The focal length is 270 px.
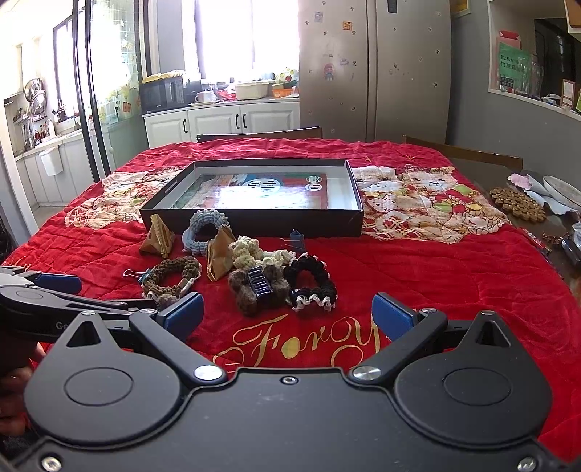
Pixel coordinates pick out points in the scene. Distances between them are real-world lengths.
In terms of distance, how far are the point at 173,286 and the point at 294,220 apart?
0.550ft

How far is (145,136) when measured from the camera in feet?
6.96

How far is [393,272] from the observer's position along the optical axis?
0.951 ft

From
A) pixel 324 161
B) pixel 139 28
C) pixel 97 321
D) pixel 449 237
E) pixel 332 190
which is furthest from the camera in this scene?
pixel 139 28

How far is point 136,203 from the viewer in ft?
1.58

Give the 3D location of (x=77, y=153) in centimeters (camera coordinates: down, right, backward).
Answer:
(-74.8, -208.7, -198.4)

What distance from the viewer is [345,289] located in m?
0.27

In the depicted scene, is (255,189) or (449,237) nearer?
(449,237)

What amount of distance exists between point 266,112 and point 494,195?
1.70 meters

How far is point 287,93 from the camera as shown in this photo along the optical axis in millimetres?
1867

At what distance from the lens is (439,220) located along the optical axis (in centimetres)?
38.2

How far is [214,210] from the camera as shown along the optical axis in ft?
1.13

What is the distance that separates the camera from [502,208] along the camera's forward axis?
1.419ft

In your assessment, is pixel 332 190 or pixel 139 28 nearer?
pixel 332 190

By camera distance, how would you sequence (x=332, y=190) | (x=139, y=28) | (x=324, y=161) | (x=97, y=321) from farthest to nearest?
(x=139, y=28) → (x=324, y=161) → (x=332, y=190) → (x=97, y=321)

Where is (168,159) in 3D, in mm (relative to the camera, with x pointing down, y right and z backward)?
(-191, -335, -683)

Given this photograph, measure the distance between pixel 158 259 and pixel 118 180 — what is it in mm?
425

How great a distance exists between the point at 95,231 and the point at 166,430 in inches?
18.99

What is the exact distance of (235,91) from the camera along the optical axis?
1854 mm

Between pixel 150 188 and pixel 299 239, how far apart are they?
1.276 feet

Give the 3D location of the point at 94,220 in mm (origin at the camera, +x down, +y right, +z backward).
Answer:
(-17, -376, -427)

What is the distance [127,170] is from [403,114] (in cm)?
143.0

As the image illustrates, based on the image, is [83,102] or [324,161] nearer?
[324,161]
